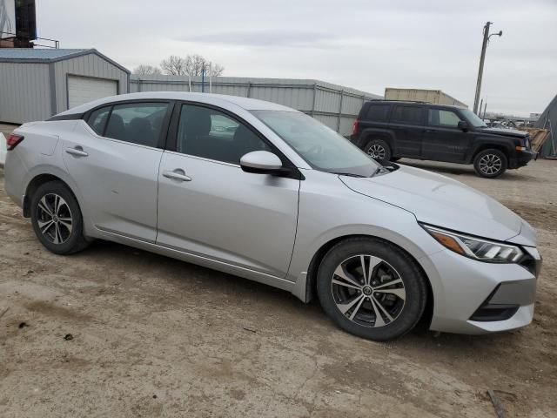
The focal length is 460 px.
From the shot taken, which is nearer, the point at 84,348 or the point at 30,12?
the point at 84,348

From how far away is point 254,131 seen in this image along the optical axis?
3400 mm

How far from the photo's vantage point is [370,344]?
3.04 m

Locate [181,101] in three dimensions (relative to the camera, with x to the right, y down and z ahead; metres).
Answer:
(-0.80, -0.88, 3.76)

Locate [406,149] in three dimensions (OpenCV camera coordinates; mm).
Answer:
(3604, -1685, 12977)

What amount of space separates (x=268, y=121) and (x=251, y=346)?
1660 millimetres

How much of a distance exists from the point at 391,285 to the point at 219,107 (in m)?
1.87

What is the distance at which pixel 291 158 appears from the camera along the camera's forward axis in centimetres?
324

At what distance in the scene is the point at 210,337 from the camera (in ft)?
9.94

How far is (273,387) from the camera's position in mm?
2537

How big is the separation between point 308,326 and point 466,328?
1048 mm

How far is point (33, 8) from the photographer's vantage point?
28.5 metres

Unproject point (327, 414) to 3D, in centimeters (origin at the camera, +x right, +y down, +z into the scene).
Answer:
(25, 105, 234)

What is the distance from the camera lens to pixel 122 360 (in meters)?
2.71

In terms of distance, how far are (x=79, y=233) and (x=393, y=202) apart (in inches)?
111

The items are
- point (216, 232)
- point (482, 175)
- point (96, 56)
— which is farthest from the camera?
point (96, 56)

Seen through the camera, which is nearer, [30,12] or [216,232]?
[216,232]

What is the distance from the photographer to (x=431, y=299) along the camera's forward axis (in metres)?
2.93

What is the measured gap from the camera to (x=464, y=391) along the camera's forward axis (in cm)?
264

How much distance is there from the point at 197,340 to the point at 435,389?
148 cm

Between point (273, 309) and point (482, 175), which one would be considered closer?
point (273, 309)

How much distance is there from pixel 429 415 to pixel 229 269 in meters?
1.71

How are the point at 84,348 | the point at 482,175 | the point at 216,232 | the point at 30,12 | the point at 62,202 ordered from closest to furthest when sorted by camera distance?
the point at 84,348
the point at 216,232
the point at 62,202
the point at 482,175
the point at 30,12
